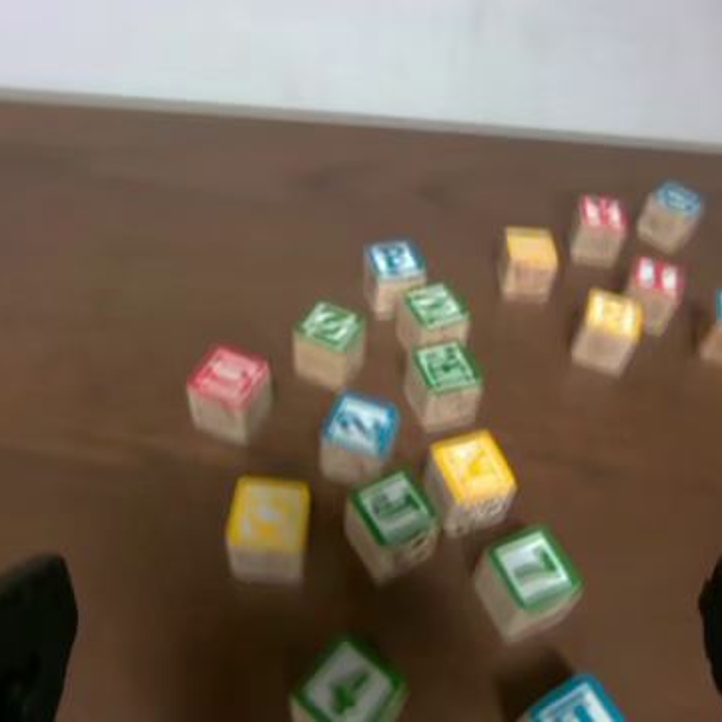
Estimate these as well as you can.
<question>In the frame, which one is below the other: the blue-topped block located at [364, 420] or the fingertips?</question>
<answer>The fingertips appear below the blue-topped block located at [364, 420] in the frame.</answer>
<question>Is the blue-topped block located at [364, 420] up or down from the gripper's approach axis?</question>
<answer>For pointing at the blue-topped block located at [364, 420], the required vertical shift in the end effector's frame is down.</answer>
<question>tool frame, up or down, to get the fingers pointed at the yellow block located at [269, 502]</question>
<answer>For pointing at the yellow block located at [269, 502], the required vertical shift in gripper coordinates is down.</answer>
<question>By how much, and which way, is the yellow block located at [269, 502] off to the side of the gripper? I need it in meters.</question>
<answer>From here, 0.047 m left.</answer>
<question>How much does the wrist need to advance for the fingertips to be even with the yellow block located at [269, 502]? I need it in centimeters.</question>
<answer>The yellow block located at [269, 502] is 14.8 cm ahead.</answer>
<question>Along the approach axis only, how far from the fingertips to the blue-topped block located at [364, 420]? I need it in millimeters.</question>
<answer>Around 192 mm to go.</answer>
